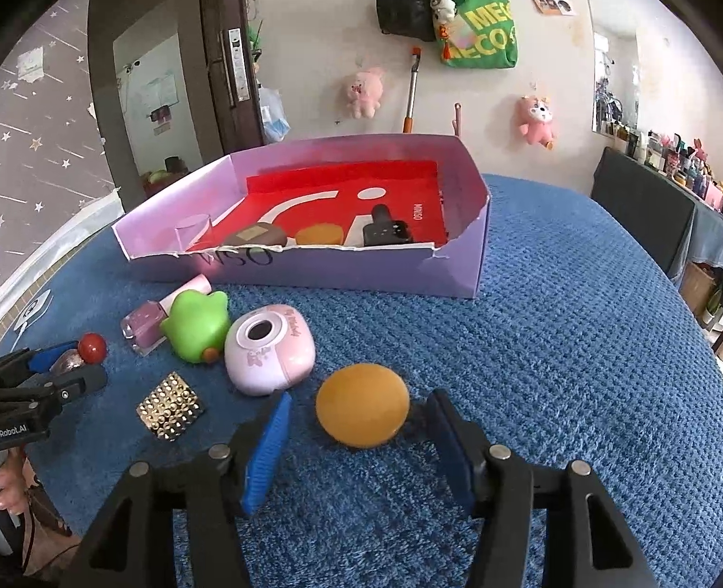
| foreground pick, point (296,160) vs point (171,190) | Point (171,190). |
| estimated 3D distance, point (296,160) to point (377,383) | 0.337 m. |
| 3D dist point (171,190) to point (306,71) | 1.204 m. |
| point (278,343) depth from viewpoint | 0.129 m. |
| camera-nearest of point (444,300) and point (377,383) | Point (377,383). |
